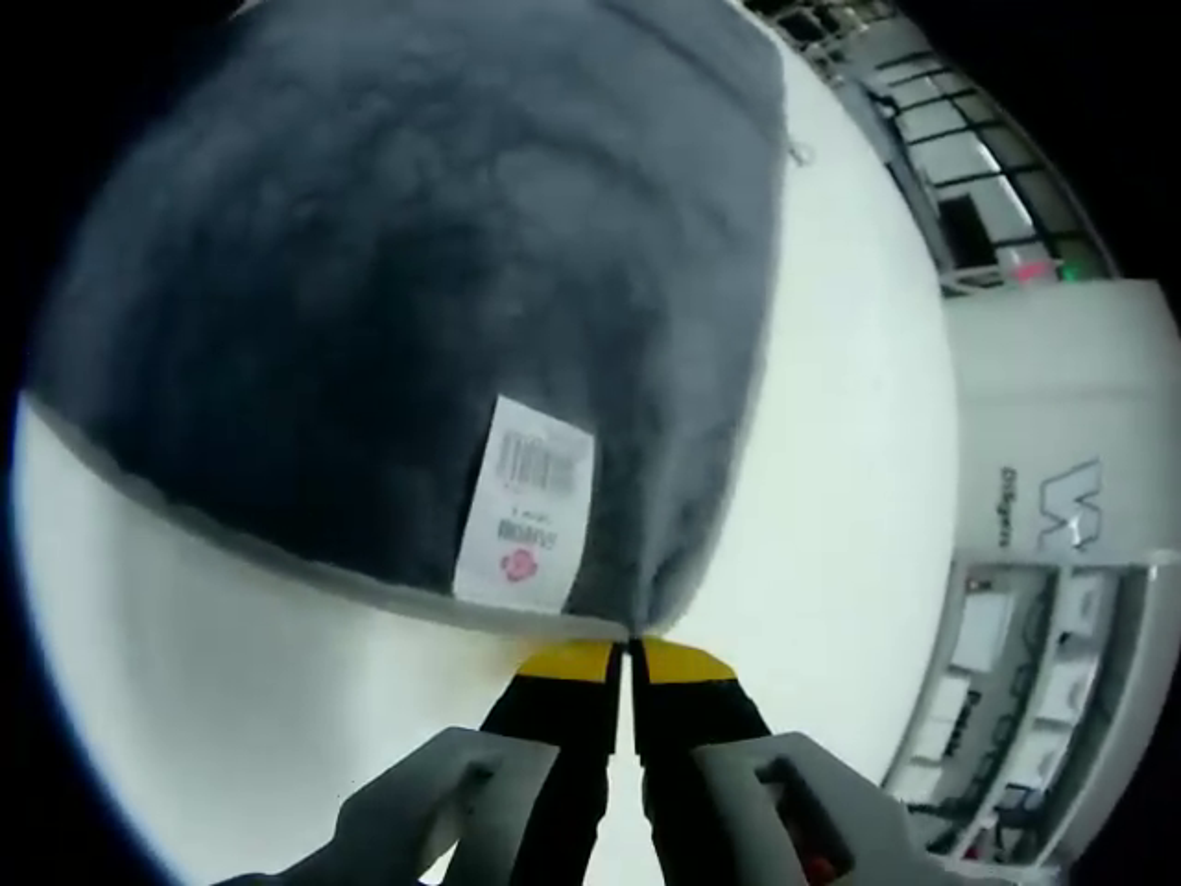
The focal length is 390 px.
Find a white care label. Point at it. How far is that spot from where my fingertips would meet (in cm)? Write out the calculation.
Where the fingertips would meet: pixel (647, 621), depth: about 12.8 cm
White care label: pixel (528, 504), depth: about 10.2 cm
Forward = object depth - fingertip depth = 10.2 - 12.8 = -2.6 cm
Right of the fingertips: about -3.4 cm
Down from the fingertips: about -4.4 cm
Distance = sqrt(forward^2 + right^2 + down^2) = sqrt((-2.6)^2 + (-3.4)^2 + (-4.4)^2) = 6.1 cm
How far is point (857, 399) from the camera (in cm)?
22.3
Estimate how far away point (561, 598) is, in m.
0.106
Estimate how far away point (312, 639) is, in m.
0.068
